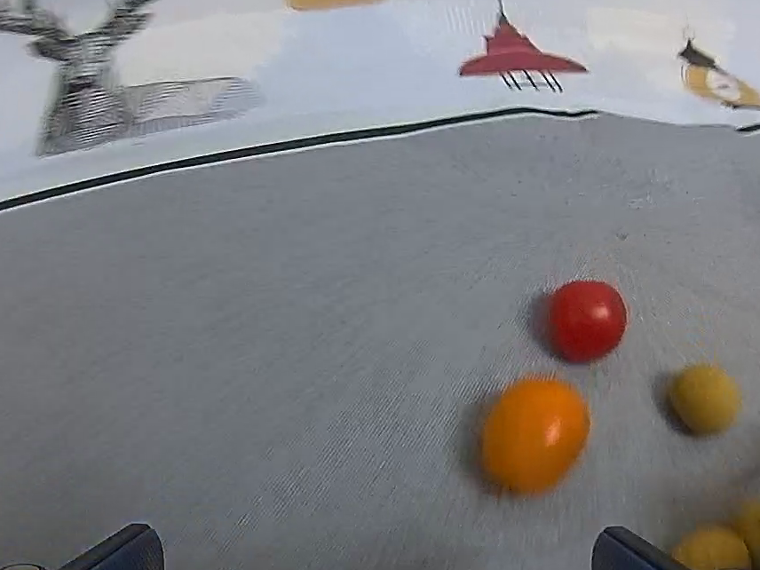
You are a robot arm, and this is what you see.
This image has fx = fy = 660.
Prompt: Would pulling the yellow-green fruit @ [704, 398] toward the red tomato @ [589, 319] mean dragging it to the left in the image?
A. no B. yes
Response: B

Prompt: Would a robot be mistaken if it reported that the oval orange fruit @ [533, 434] appears left of the yellow-green fruit @ [704, 398] in the camera image?
A. yes B. no
Response: B

Prompt: If you pan a magnifier downward starting at the photo's top edge, which of the red tomato @ [589, 319] or the oval orange fruit @ [533, 434] does it pass over first?
A. the red tomato B. the oval orange fruit
Response: A

